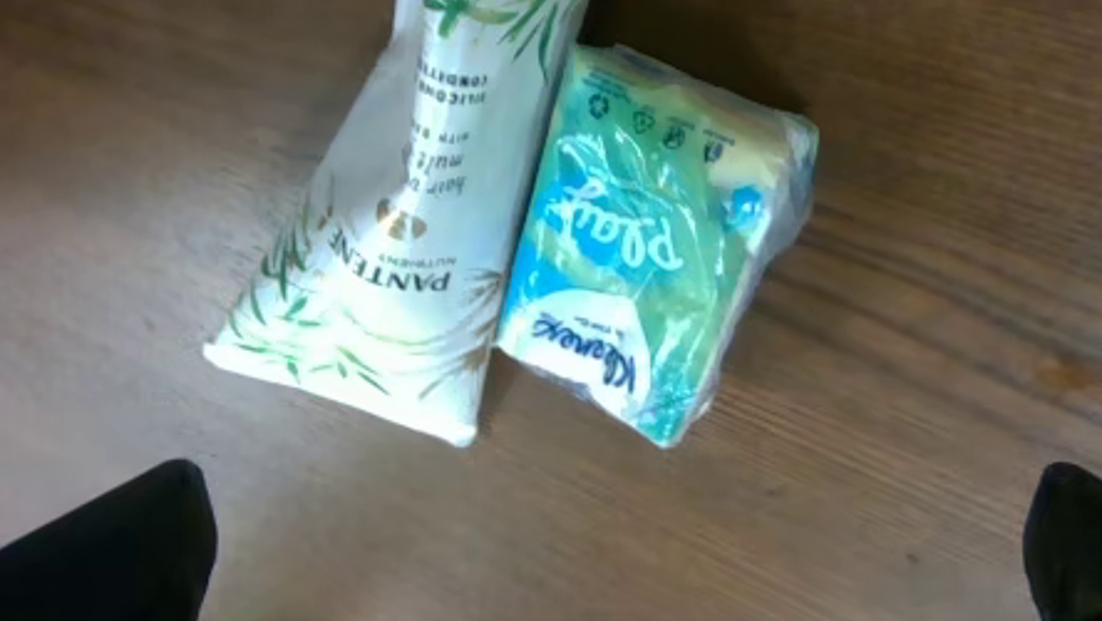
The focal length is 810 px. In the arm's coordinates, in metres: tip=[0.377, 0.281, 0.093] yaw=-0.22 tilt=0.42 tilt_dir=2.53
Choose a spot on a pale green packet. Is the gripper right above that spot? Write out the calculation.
Pale green packet: pixel (668, 207)
Where the gripper would land: (749, 300)
Offset right in the picture: about -0.015 m
Offset up in the picture: about 0.018 m
Picture right, in the arm's axes = (cos(yaw), sin(yaw)) = (cos(-0.22), sin(-0.22)) = (0.976, -0.218)
Picture up, in the arm's axes = (-sin(yaw), cos(yaw)) = (0.218, 0.976)
Move = offset right * picture right + offset up * picture up = -0.015 * (0.976, -0.218) + 0.018 * (0.218, 0.976) = (-0.011, 0.021) m
New position = tip + move = (0.377, 0.281) + (-0.011, 0.021) = (0.366, 0.302) m
Distance to move = sqrt((-0.011)^2 + 0.021^2) = 0.024 m
Lined up (within 0.02 m)? 0.024 >= 0.02, so no
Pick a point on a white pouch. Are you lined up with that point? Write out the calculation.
White pouch: pixel (363, 316)
Where the gripper would land: (749, 300)
Offset right in the picture: about -0.087 m
Offset up in the picture: about -0.014 m
Picture right, in the arm's axes = (cos(yaw), sin(yaw)) = (cos(-0.22), sin(-0.22)) = (0.976, -0.218)
Picture up, in the arm's axes = (-sin(yaw), cos(yaw)) = (0.218, 0.976)
Move = offset right * picture right + offset up * picture up = -0.087 * (0.976, -0.218) + (-0.014) * (0.218, 0.976) = (-0.088, 0.005) m
New position = tip + move = (0.377, 0.281) + (-0.088, 0.005) = (0.289, 0.286) m
Distance to move = sqrt((-0.088)^2 + 0.005^2) = 0.088 m
Lined up (within 0.02 m)? 0.088 >= 0.02, so no
